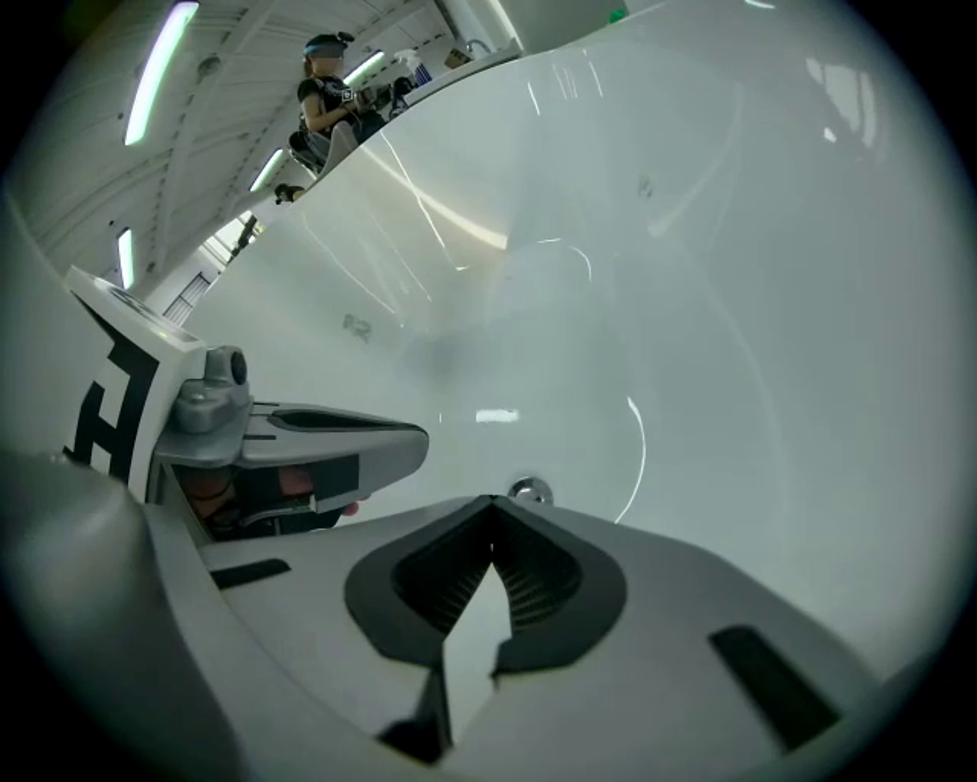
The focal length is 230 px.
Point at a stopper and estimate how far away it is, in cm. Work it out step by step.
Pixel: (528, 491)
Edges: (511, 485), (552, 492)
Apparent size = √((552 − 511)² + (492 − 485)²) = 42 px
True size ≈ 5.8 cm
Depth = focal length × true size ÷ apparent size = 230 × 5.8 ÷ 42 = 31.8 cm
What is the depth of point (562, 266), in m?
0.485
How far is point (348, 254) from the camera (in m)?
0.407
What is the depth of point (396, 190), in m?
0.533
